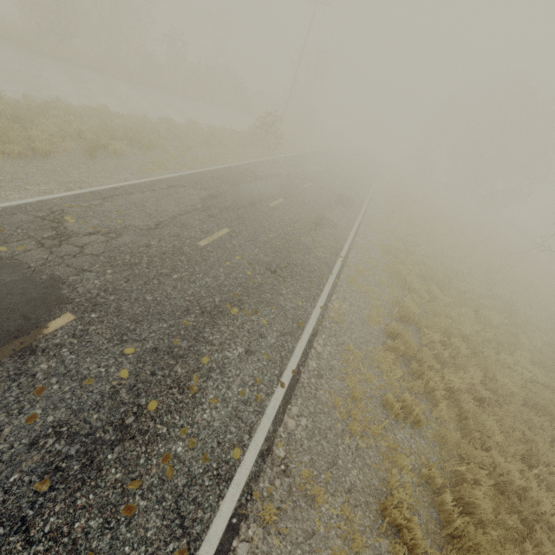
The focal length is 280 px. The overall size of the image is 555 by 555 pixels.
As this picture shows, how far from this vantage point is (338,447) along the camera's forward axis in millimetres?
4809

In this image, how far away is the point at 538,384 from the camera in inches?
341

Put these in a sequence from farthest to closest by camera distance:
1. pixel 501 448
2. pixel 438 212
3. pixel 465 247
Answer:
pixel 438 212 > pixel 465 247 > pixel 501 448

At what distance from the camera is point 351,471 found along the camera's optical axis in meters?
4.58

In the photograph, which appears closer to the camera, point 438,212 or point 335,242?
point 335,242

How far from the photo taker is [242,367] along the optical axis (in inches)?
201

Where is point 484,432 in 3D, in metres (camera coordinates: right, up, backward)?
(4.63, -3.46, -6.21)

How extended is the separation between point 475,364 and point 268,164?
1482cm

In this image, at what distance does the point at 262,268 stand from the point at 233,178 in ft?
22.7

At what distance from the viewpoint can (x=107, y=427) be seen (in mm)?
3600

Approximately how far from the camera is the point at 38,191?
23.7ft

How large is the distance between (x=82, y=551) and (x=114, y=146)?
12.3 meters

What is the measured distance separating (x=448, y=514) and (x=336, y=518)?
2.01 metres

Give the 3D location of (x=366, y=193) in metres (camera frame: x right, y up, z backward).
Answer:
(6.92, 6.51, -21.59)

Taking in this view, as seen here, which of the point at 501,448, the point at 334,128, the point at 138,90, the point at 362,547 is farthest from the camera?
the point at 334,128

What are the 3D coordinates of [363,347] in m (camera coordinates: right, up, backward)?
(2.23, -1.81, -7.19)

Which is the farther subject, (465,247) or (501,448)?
(465,247)

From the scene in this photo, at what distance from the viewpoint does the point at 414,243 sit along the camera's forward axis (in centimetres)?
1509

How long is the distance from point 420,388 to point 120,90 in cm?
2646

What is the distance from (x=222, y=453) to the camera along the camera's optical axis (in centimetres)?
392

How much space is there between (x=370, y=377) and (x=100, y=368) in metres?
5.24

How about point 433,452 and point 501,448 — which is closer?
point 433,452
